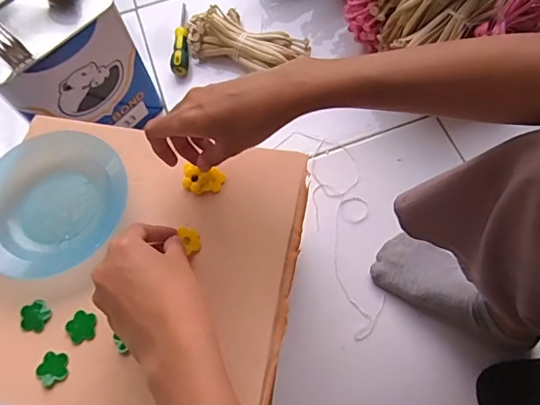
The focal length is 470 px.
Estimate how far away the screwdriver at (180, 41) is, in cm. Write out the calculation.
Edge pixels: (182, 3), (182, 78)
Real size parallel to the image plane ≈ 13.1 cm
Size in the image = 78 − 3 = 75 px
Distance from the camera = focal length × real size ÷ size in the image = 470 × 13.1 ÷ 75 = 82.1 cm
